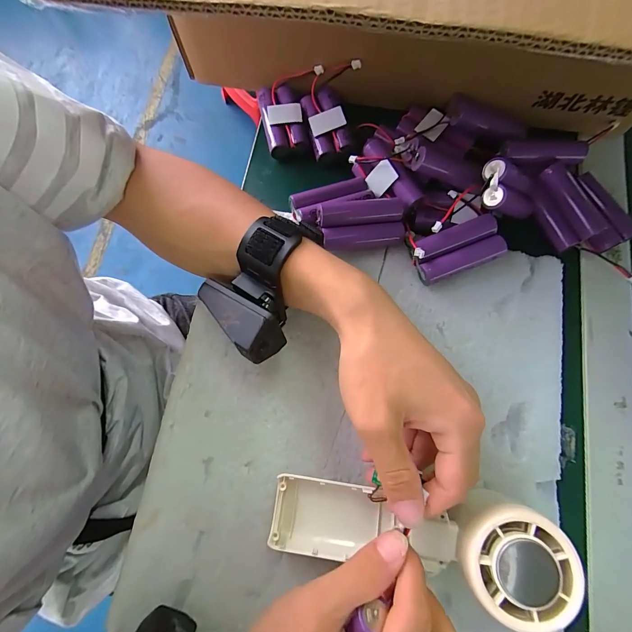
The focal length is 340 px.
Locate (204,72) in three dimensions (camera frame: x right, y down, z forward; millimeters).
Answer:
(-105, -229, 317)

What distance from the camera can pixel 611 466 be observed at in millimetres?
244

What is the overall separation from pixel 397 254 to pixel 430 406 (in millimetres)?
142

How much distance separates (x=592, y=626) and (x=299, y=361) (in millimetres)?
257

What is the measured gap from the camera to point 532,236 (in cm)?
29.4

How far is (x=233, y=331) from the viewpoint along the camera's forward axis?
0.703 ft

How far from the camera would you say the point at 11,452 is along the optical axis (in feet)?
0.65

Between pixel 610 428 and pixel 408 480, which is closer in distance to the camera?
pixel 408 480

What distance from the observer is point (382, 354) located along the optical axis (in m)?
0.17

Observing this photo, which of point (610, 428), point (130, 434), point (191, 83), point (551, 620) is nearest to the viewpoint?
point (551, 620)

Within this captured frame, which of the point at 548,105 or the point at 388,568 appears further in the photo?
the point at 548,105

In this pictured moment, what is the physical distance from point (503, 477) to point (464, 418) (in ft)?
0.35

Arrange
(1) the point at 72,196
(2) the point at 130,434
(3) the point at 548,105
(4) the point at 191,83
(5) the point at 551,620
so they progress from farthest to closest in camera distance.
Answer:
(4) the point at 191,83 > (2) the point at 130,434 > (3) the point at 548,105 > (1) the point at 72,196 > (5) the point at 551,620

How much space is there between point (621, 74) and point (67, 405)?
0.48 metres

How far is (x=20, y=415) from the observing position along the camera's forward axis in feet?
0.66

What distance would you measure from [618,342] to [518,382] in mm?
95

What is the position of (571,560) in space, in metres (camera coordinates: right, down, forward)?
(0.131, 0.125, 0.172)

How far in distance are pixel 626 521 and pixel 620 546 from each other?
0.02 m

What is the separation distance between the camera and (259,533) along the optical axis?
227 mm

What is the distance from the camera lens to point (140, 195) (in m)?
0.24

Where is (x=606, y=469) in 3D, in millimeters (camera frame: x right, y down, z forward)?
(210, 111, 244)

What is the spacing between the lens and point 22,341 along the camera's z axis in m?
0.21
